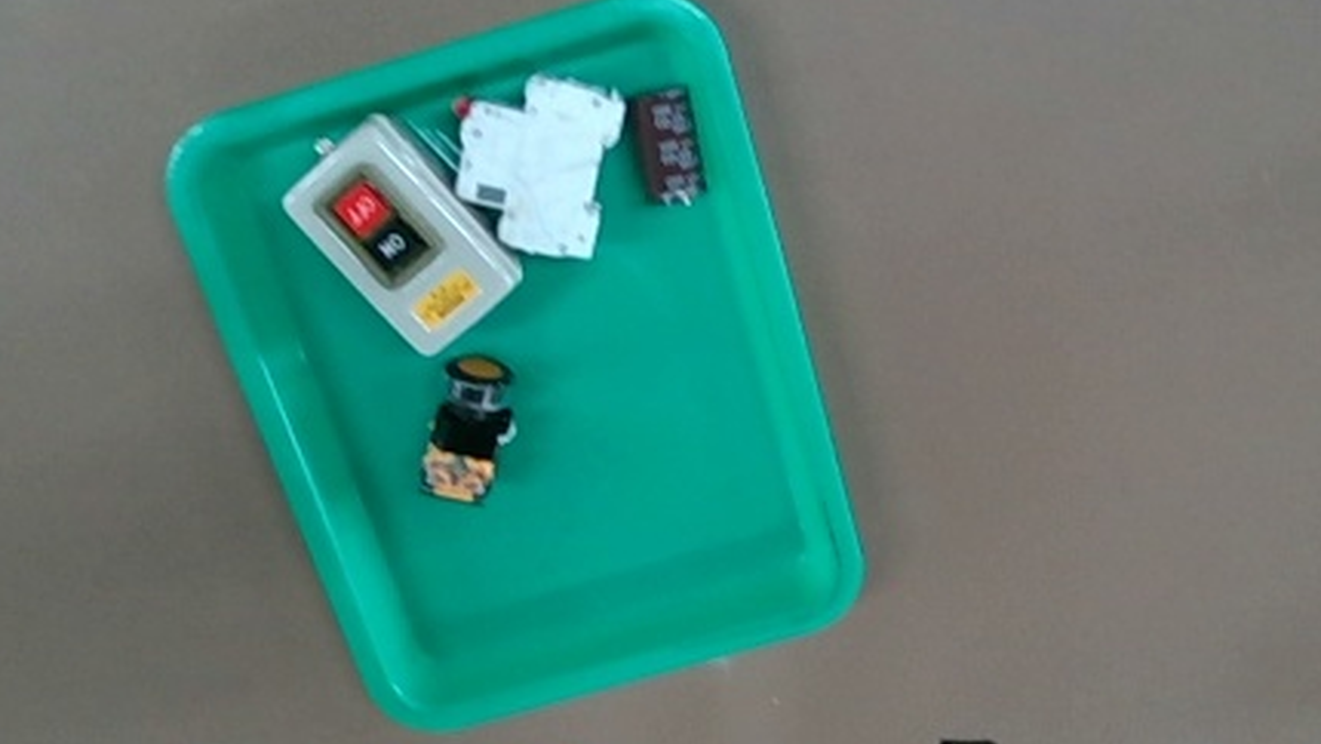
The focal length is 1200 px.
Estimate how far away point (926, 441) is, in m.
0.61
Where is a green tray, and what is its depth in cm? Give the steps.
Position in the image: (689, 594)
Opposite edges: (426, 51), (606, 687)
Size in the image = √((606 - 426)² + (687 - 51)²) = 661 px
True size ≈ 33.0 cm
Distance = focal length · true size / size in the image = 1200 · 33.0 / 661 = 59.9 cm
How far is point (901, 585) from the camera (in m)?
0.64
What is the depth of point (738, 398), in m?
0.60
